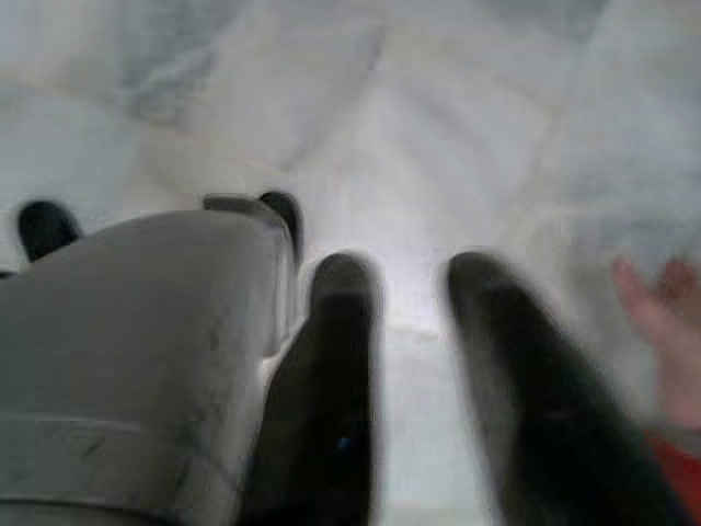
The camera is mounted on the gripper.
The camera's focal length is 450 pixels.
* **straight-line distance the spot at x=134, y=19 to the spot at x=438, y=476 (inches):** 30.7
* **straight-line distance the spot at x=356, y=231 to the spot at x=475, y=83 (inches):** 10.9
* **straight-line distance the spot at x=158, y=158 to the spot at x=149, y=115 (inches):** 2.2
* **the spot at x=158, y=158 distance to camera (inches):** 23.0
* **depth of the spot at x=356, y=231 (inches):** 25.0
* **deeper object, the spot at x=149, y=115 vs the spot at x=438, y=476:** spot at x=438, y=476
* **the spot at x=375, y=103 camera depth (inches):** 24.3
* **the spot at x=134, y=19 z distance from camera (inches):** 22.2
